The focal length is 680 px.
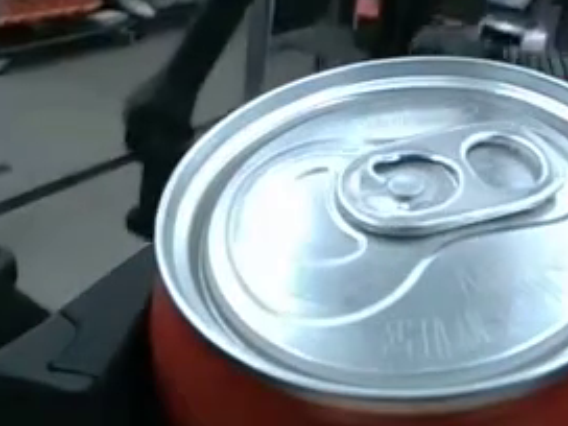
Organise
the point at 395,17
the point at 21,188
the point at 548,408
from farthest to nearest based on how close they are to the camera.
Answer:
1. the point at 21,188
2. the point at 395,17
3. the point at 548,408

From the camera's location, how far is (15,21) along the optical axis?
3.449 metres

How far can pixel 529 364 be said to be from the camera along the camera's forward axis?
0.211ft

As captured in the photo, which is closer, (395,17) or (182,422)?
(182,422)

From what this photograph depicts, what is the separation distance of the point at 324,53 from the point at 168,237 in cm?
321.5

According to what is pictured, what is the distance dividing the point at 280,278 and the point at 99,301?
2.2cm

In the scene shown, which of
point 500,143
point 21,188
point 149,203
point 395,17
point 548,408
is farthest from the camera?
point 21,188

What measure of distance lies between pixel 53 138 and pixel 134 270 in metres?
2.895

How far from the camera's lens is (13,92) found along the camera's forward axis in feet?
10.489

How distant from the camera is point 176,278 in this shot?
0.252 feet

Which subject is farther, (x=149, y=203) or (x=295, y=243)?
(x=149, y=203)

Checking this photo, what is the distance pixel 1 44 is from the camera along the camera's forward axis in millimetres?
3382

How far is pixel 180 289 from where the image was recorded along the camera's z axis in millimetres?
76

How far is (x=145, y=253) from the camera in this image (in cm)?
9.5

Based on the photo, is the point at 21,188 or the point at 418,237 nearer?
the point at 418,237

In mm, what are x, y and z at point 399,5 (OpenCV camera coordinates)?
(85, -152, 476)

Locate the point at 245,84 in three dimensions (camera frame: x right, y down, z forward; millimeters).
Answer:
(-181, -628, 3269)

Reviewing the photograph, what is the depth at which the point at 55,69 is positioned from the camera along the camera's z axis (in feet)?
11.463

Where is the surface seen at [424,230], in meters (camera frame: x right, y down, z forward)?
(0.016, 0.002, 0.076)

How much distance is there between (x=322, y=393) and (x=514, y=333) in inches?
0.79

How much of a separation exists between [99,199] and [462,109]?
2.468 metres

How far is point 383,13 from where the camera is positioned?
489mm

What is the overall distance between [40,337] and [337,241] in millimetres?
33
